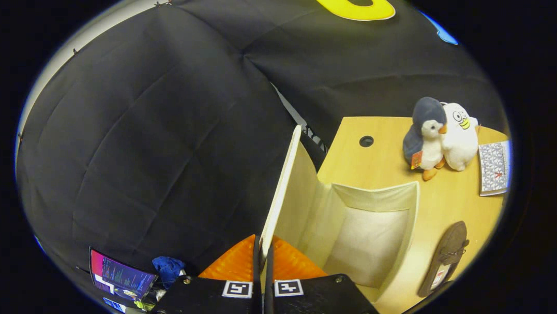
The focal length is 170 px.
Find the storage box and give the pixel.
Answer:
(366, 229)

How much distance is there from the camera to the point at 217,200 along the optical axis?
2.428 ft

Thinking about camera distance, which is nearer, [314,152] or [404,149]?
[404,149]

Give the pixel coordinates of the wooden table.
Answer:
(444,208)

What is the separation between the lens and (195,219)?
0.67m

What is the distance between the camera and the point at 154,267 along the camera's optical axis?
1.674 feet

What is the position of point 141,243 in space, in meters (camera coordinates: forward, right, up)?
(0.486, -0.625, -0.450)

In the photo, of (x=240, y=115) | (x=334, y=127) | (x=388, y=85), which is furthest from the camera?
(x=334, y=127)

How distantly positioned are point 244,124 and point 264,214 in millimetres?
578

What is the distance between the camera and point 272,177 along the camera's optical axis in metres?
0.92

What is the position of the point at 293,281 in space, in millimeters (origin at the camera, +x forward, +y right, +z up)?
(63, 10, -71)

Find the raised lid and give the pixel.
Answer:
(281, 192)

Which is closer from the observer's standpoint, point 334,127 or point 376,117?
point 376,117

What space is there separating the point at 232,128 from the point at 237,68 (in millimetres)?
343

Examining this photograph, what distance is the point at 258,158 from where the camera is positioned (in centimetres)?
85.2

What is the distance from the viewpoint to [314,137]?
3.653 feet

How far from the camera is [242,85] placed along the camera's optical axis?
2.401 ft

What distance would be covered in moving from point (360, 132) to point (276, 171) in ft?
1.64

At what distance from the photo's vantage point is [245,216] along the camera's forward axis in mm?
845

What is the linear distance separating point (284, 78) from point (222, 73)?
0.30 meters
